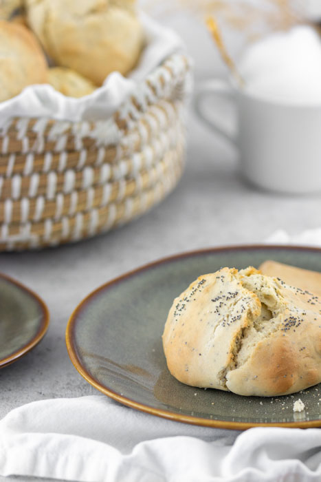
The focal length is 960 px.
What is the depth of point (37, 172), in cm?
60.5
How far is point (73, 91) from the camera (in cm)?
62.5
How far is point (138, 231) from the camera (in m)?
0.694
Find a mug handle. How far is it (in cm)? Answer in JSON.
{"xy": [204, 96], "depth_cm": 76.5}
